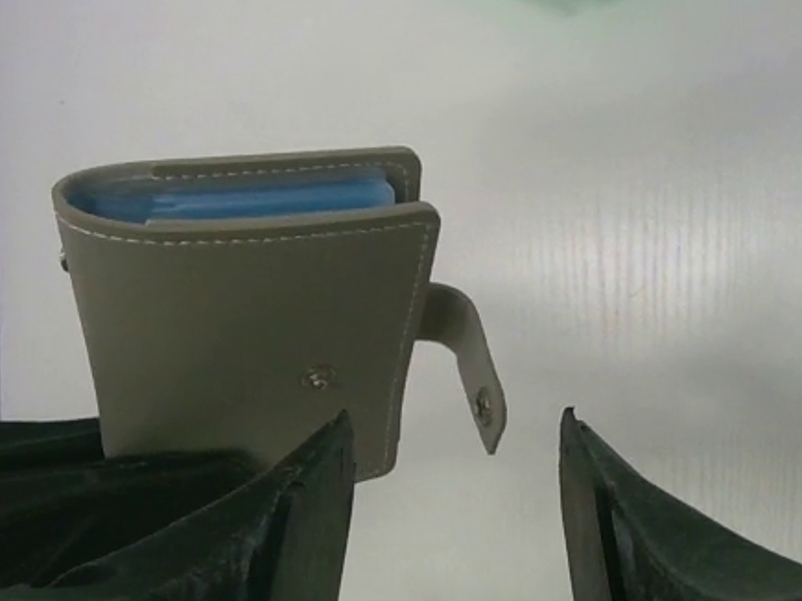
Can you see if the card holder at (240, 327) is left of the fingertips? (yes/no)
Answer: Yes.
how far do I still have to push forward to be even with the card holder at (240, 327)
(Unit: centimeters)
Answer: It's 2.4 cm.
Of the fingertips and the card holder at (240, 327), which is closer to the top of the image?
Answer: The card holder at (240, 327) is nearer the top of the image than the fingertips.
